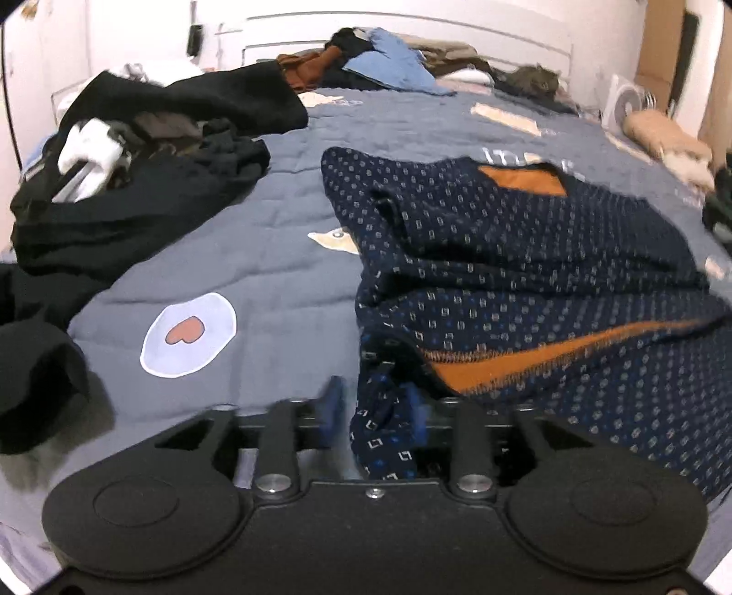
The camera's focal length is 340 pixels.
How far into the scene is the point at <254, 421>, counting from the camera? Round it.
Its depth is about 9 centimeters.

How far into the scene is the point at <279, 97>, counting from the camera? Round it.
Its depth is about 48 centimeters.

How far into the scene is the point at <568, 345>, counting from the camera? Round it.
Its depth is about 20 centimeters.

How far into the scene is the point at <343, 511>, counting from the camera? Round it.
Its depth is about 5 centimeters.

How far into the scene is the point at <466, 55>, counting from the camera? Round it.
Its depth is about 123 centimeters.

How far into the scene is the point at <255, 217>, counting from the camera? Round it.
Its depth is about 29 centimeters.

